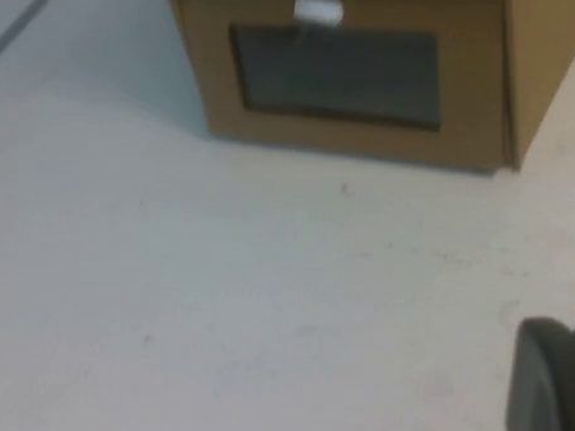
- For this image, determine the depth of the table at (195, 323). (in centimetres)
- 53.8 cm
- For this image, determine the depth of the spot at (440, 388). (in centimetres)
- 44.8 cm
- For this image, determine the depth of the spot at (42, 182). (in centimetres)
- 72.9 cm
- For this image, determine the depth of the spot at (498, 184). (in centimetres)
- 56.4 cm
- For this image, determine the depth of the spot at (295, 126). (in centimetres)
- 63.2 cm
